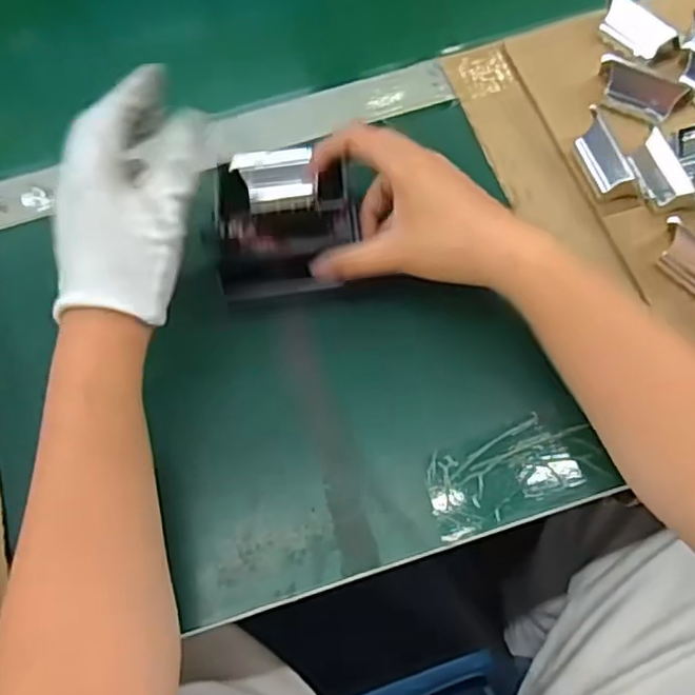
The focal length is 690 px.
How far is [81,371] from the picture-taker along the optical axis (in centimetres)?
35.0

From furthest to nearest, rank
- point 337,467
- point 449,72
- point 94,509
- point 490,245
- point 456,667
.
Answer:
point 456,667 → point 449,72 → point 337,467 → point 490,245 → point 94,509

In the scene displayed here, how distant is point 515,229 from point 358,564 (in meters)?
0.21

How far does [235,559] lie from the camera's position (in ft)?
1.30

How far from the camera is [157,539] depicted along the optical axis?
369 mm

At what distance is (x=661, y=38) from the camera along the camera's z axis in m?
0.49

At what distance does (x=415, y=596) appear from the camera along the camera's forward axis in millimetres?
909

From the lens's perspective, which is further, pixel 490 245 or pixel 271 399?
pixel 271 399

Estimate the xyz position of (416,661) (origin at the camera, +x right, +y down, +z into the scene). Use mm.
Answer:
(89, 407, 889)

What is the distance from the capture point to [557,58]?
1.666 ft

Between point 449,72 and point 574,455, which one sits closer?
point 574,455

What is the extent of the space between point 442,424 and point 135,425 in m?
0.18

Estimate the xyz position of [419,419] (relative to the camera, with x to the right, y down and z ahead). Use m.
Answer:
(0.044, 0.044, 0.418)

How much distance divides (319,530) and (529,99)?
33.8cm

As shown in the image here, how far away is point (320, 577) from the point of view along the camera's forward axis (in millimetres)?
391

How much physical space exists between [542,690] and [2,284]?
52.1 cm

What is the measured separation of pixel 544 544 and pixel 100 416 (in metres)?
0.59

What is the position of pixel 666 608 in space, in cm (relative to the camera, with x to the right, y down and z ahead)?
(25.4, 20.8, 54.7)

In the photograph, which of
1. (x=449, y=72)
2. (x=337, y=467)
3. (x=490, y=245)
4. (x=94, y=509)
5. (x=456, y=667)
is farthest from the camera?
(x=456, y=667)

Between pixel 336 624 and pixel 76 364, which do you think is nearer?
pixel 76 364

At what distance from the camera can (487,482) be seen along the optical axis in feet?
1.33

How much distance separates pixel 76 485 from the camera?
0.34 meters

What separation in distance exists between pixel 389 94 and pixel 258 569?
0.35 meters
